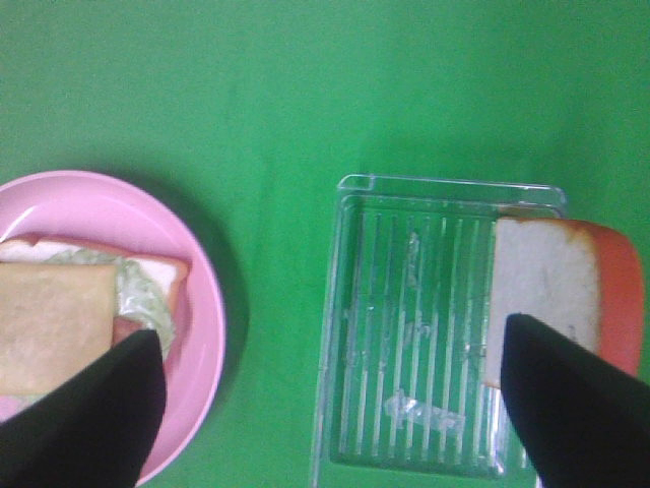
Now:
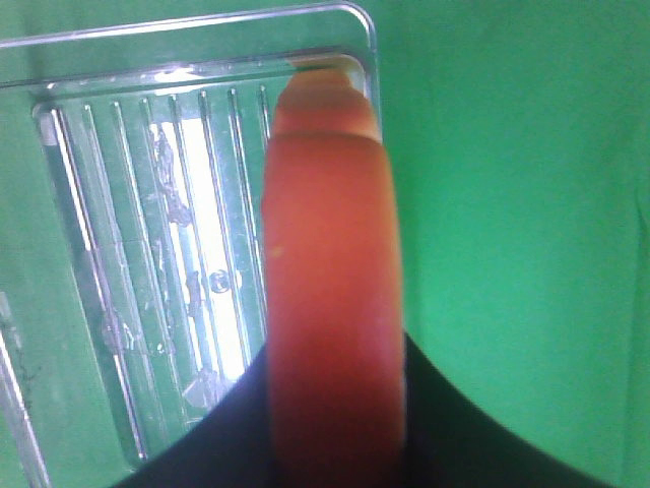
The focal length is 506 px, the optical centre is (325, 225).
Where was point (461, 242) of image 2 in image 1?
hidden
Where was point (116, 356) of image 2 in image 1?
[346, 369]
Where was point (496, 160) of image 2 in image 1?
hidden
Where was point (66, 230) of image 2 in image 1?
[343, 280]
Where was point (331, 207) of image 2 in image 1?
[619, 248]
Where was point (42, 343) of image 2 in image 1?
[303, 350]
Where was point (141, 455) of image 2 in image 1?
[340, 449]
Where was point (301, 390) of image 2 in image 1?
moved
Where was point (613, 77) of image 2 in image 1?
out of view
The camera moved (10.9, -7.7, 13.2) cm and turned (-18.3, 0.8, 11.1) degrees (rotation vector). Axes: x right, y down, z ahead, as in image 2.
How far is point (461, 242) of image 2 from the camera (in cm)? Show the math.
Match in image 1: hidden, so can't triangulate
Estimated depth ≈ 21.0 cm
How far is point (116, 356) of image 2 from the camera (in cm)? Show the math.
Match in image 1: (346, 369)
Lens distortion: small
With the camera's turn undone = (346, 369) rotated by (18.3, -0.8, -11.1) degrees = (349, 199)
Shift in x = 349 - 116 = 233 px
Pixels from centre = 349 - 325 = 24 px
Depth = (focal length · move right - pixels from centre · move ahead) / shift = (506 · 10.9 - 24 · 13.2) / 233 = (5515.4 - 316.8) / 233 = 5198.6 / 233 = 22.3 cm
